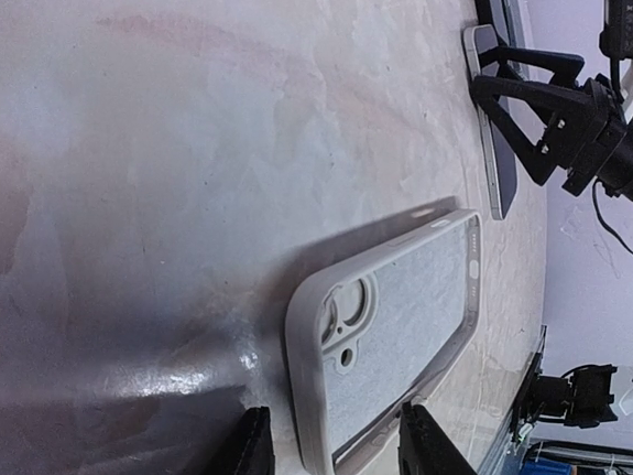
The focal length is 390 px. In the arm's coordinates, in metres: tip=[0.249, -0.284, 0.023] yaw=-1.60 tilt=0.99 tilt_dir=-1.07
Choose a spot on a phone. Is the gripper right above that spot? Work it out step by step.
Phone: at (479, 39)
Going straight down, the gripper lands at: (307, 412)
Gap right in the picture ≈ 0.180 m
Gap up in the picture ≈ 0.178 m
Picture right, in the arm's axes = (cos(yaw), sin(yaw)) = (cos(-1.60), sin(-1.60)) = (-0.029, -1.000)
Picture up, in the arm's axes = (-sin(yaw), cos(yaw)) = (1.000, -0.029)
Move = gap right × picture right + gap up × picture up = 0.180 × (-0.029, -1.000) + 0.178 × (1.000, -0.029) = (0.173, -0.185) m
Target = tip + move = (0.249, -0.284) + (0.173, -0.185) = (0.422, -0.469) m
Distance to move = √(0.173² + (-0.185)²) = 0.253 m
Lined up (within 0.02 m)? 0.253 ≥ 0.02, so no
